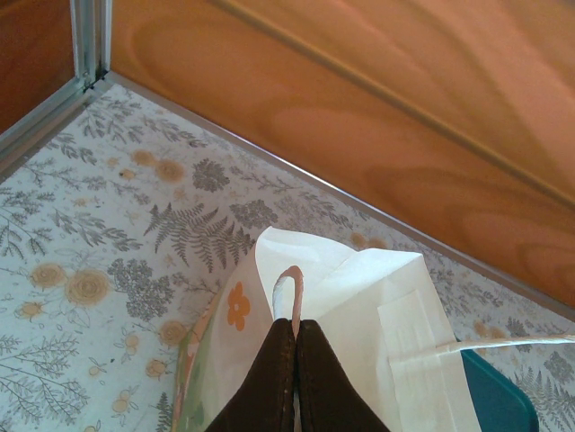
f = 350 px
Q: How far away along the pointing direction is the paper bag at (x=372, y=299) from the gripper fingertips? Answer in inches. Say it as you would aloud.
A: five inches
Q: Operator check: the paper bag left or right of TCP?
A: right
